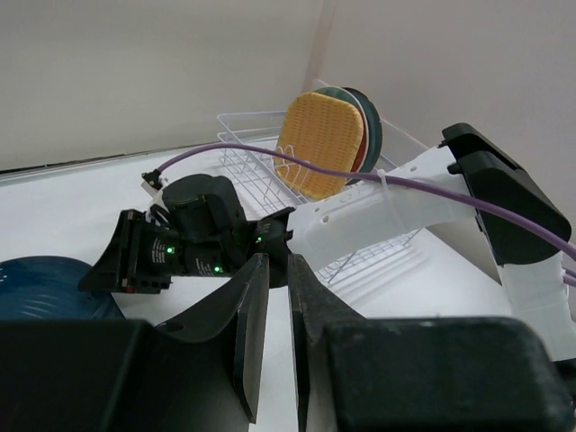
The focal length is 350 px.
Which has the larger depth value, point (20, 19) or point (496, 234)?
Point (20, 19).
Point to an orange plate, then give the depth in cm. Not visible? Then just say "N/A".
(319, 144), 68.9 centimeters
